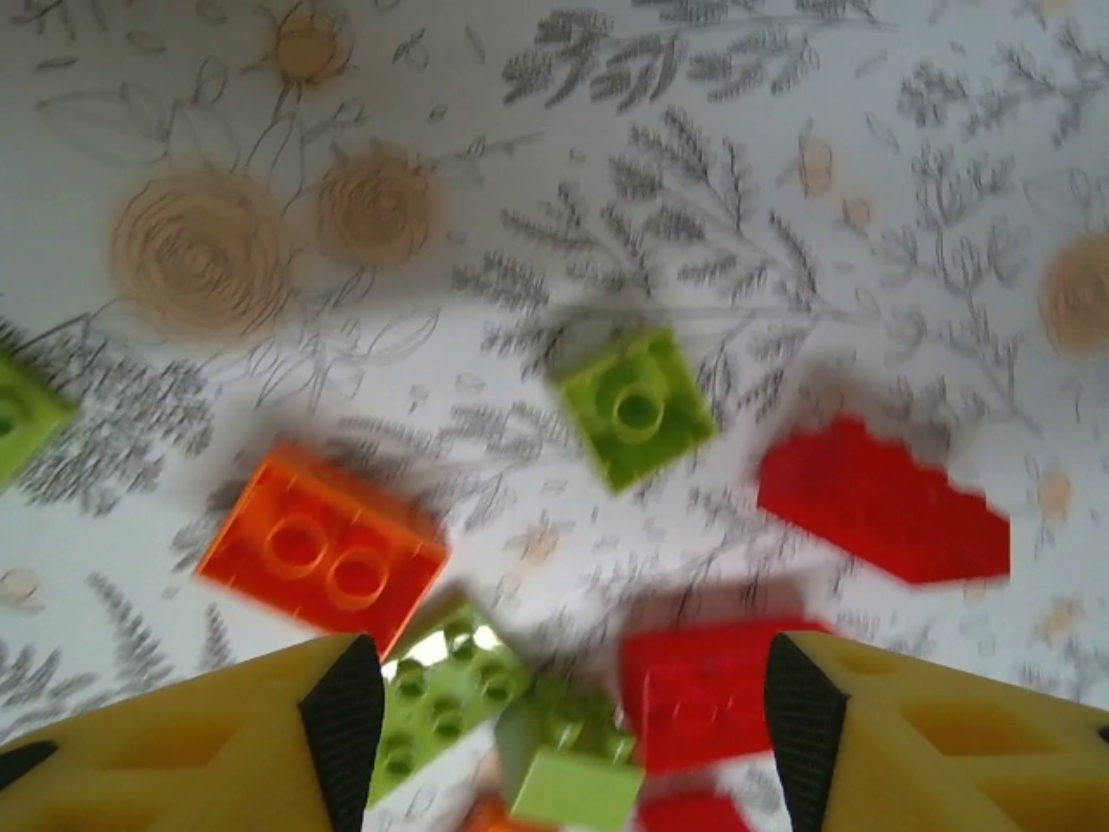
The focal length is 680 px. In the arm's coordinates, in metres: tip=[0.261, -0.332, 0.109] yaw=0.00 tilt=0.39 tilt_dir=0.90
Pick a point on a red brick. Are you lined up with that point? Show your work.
Red brick: pixel (702, 692)
Where the gripper would land: (486, 495)
Error right in the picture ~ 0.055 m
Error up in the picture ~ -0.054 m
Picture right, in the arm's axes = (cos(yaw), sin(yaw)) = (cos(0.00), sin(0.00)) = (1.000, 0.000)
Picture up, in the arm's axes = (-sin(yaw), cos(yaw)) = (0.000, 1.000)
Move = error right * picture right + error up * picture up = 0.055 * (1.000, 0.000) + (-0.054) * (0.000, 1.000) = (0.055, -0.054) m
New position = tip + move = (0.261, -0.332) + (0.055, -0.054) = (0.316, -0.386) m
Distance to move = sqrt(0.055**2 + (-0.054)**2) = 0.077 m
Lined up (within 0.02 m)? 0.077 >= 0.02, so no
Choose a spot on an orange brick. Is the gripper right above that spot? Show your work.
Orange brick: pixel (321, 552)
Where the gripper would land: (486, 495)
Error right in the picture ~ -0.040 m
Error up in the picture ~ -0.005 m
Picture right, in the arm's axes = (cos(yaw), sin(yaw)) = (cos(0.00), sin(0.00)) = (1.000, 0.000)
Picture up, in the arm's axes = (-sin(yaw), cos(yaw)) = (0.000, 1.000)
Move = error right * picture right + error up * picture up = -0.040 * (1.000, 0.000) + (-0.005) * (0.000, 1.000) = (-0.040, -0.005) m
New position = tip + move = (0.261, -0.332) + (-0.040, -0.005) = (0.221, -0.337) m
Distance to move = sqrt((-0.040)**2 + (-0.005)**2) = 0.040 m
Lined up (within 0.02 m)? 0.040 >= 0.02, so no
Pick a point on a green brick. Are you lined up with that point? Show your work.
Green brick: pixel (564, 767)
Where the gripper would land: (486, 495)
Error right in the picture ~ 0.014 m
Error up in the picture ~ -0.062 m
Picture right, in the arm's axes = (cos(yaw), sin(yaw)) = (cos(0.00), sin(0.00)) = (1.000, 0.000)
Picture up, in the arm's axes = (-sin(yaw), cos(yaw)) = (0.000, 1.000)
Move = error right * picture right + error up * picture up = 0.014 * (1.000, 0.000) + (-0.062) * (0.000, 1.000) = (0.014, -0.062) m
New position = tip + move = (0.261, -0.332) + (0.014, -0.062) = (0.275, -0.394) m
Distance to move = sqrt(0.014**2 + (-0.062)**2) = 0.064 m
Lined up (within 0.02 m)? 0.064 >= 0.02, so no
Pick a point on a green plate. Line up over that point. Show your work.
Green plate: pixel (442, 685)
Where the gripper would land: (486, 495)
Error right in the picture ~ -0.014 m
Error up in the picture ~ -0.049 m
Picture right, in the arm's axes = (cos(yaw), sin(yaw)) = (cos(0.00), sin(0.00)) = (1.000, 0.000)
Picture up, in the arm's axes = (-sin(yaw), cos(yaw)) = (0.000, 1.000)
Move = error right * picture right + error up * picture up = -0.014 * (1.000, 0.000) + (-0.049) * (0.000, 1.000) = (-0.014, -0.049) m
New position = tip + move = (0.261, -0.332) + (-0.014, -0.049) = (0.247, -0.381) m
Distance to move = sqrt((-0.014)**2 + (-0.049)**2) = 0.051 m
Lined up before the move (within 0.02 m)? 0.051 >= 0.02, so no
